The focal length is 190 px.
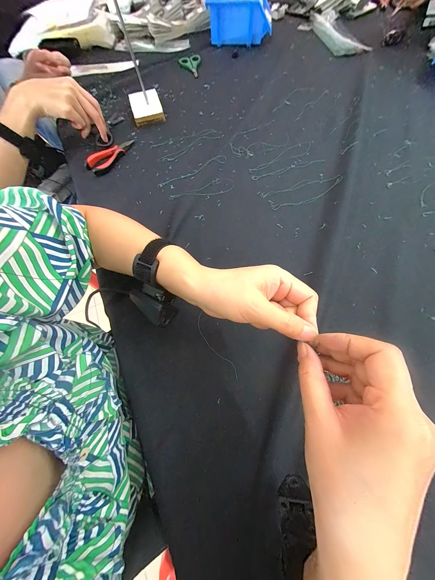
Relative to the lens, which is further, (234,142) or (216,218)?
(234,142)

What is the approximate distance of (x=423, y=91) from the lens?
46.4 centimetres

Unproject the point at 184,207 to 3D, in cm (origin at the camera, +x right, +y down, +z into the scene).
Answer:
(-6.3, -15.5, 35.5)

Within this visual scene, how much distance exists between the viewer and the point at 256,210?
0.353m

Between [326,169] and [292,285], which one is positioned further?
[326,169]

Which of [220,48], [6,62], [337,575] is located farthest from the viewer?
[6,62]

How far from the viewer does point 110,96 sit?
0.482m

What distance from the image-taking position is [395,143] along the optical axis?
1.320 ft

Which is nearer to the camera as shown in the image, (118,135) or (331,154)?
(331,154)

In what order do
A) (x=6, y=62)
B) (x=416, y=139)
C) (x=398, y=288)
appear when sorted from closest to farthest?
1. (x=398, y=288)
2. (x=416, y=139)
3. (x=6, y=62)

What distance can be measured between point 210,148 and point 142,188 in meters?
0.176

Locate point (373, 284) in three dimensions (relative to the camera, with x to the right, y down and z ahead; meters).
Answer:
(0.243, -0.008, 0.294)

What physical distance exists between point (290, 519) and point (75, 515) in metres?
0.184

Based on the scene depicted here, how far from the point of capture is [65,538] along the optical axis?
145 mm

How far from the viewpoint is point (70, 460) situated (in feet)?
0.525

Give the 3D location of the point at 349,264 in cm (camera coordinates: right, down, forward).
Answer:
(21.6, -4.2, 30.8)

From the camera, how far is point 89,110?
38.0 centimetres

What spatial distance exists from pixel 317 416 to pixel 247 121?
1.879 ft

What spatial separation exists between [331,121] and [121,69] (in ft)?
1.998

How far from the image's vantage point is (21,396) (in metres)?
0.154

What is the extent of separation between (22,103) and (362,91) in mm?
727

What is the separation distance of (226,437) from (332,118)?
2.276ft

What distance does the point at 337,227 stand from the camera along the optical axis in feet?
1.093
